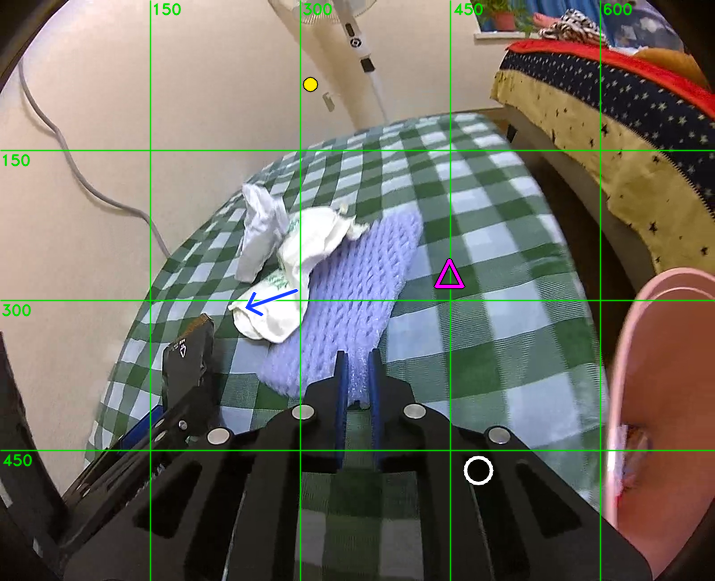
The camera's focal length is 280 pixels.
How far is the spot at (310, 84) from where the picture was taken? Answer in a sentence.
The spot at (310, 84) sits about 83.3 cm away.

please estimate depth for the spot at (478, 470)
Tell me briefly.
About 6.2 cm.

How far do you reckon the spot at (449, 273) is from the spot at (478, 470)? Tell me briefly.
Roughly 12.5 cm in a straight line.

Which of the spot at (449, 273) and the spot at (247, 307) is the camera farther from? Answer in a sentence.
It's the spot at (247, 307).

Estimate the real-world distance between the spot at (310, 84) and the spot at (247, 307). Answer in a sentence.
My estimate is 104.9 cm.

